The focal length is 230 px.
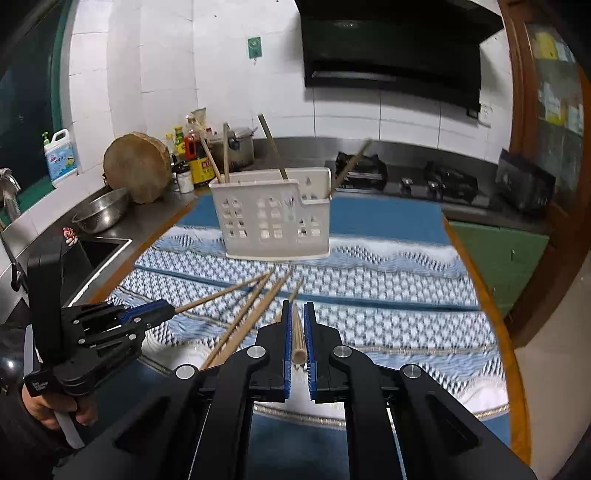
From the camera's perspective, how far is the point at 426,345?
24.0 centimetres

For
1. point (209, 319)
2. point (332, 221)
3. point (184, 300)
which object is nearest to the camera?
point (209, 319)

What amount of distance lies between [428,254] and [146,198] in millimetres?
961

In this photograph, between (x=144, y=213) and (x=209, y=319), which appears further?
(x=144, y=213)

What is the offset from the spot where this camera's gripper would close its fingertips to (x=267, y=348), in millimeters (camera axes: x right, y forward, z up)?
(-12, -47, -1)

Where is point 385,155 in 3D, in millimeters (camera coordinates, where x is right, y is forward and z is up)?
(456, 1002, 481)

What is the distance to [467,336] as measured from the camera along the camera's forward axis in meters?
0.235

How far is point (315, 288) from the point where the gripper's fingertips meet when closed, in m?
0.214

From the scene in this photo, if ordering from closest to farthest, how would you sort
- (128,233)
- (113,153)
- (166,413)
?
(166,413) → (128,233) → (113,153)

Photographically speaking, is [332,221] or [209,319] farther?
[332,221]

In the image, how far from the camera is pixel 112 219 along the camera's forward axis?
0.627 m

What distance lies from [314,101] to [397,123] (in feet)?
1.388

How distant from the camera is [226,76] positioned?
904 millimetres

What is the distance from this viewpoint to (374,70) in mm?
742

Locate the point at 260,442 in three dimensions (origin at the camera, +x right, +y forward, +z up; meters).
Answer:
(-0.034, 0.167, -0.193)

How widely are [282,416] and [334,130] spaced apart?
1.148 metres

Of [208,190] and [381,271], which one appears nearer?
[381,271]

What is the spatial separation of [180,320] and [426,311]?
14.27 inches

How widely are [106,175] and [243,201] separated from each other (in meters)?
0.878

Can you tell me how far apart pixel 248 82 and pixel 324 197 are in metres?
1.012

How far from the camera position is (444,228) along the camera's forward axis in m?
0.456

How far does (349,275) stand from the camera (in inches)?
13.96

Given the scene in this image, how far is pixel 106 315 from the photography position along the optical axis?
163 millimetres

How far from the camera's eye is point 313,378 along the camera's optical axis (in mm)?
67

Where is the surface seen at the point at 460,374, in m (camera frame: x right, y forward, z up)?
(0.206, 0.193, -0.153)

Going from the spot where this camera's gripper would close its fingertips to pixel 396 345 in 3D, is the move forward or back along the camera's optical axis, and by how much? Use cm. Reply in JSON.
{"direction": "forward", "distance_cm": 11.8}

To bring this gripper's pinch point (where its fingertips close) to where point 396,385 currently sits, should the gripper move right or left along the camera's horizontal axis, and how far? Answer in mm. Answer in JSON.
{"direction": "right", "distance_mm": 34}
